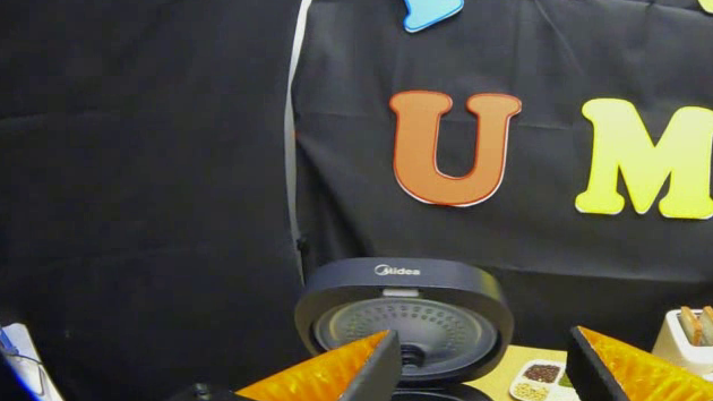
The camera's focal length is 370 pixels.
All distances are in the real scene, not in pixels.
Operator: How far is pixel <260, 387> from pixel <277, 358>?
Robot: 104.0 cm
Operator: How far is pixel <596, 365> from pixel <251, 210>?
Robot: 93.7 cm
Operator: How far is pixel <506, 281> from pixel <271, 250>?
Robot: 63.6 cm
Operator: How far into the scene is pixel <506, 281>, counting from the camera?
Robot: 77.6 cm
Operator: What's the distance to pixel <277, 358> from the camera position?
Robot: 100.2 cm
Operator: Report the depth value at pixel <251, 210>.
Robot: 95.4 cm
